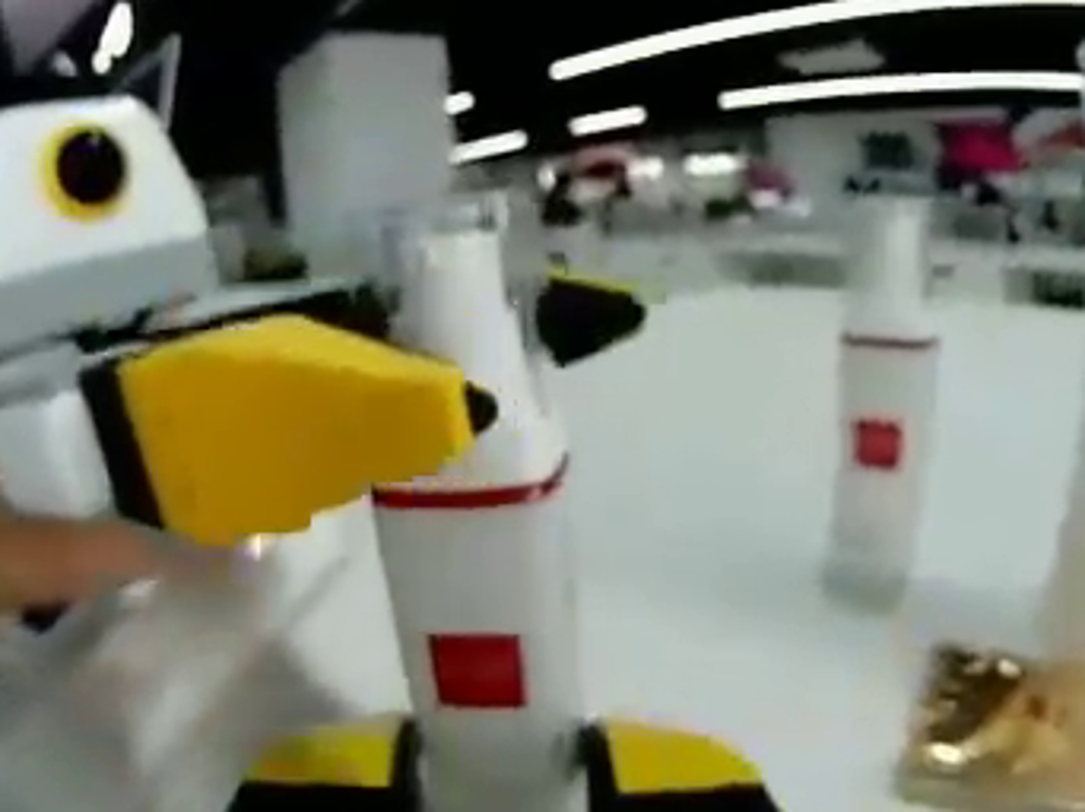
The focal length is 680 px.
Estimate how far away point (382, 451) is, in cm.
8.3
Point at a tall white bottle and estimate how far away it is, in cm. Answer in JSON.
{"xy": [474, 534], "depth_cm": 9.3}
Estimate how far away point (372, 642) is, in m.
0.202
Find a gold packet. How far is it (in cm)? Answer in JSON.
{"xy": [1016, 740], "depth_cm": 11.3}
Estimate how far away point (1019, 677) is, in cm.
13.3
